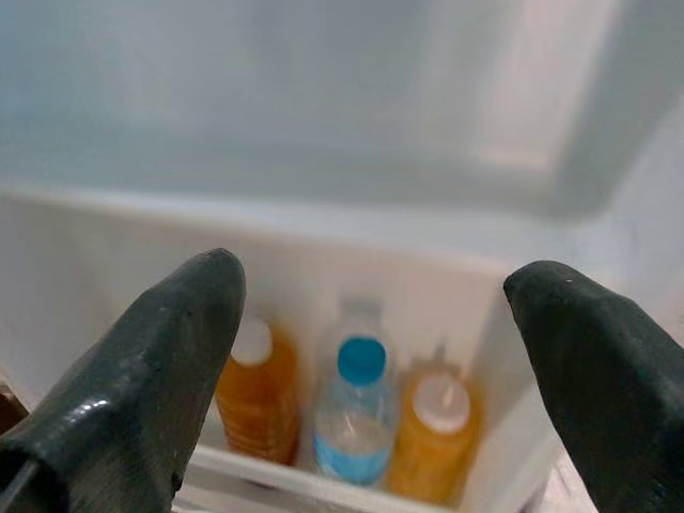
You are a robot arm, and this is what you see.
Q1. Is the spot at pixel (529, 286) out past 4 cm from the camera?
A1. yes

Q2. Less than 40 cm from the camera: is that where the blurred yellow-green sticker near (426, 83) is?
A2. blurred yellow-green sticker not visible

Q3. At which pixel can you see a white cap, and how far away, in cm?
A3. (441, 403), 29 cm

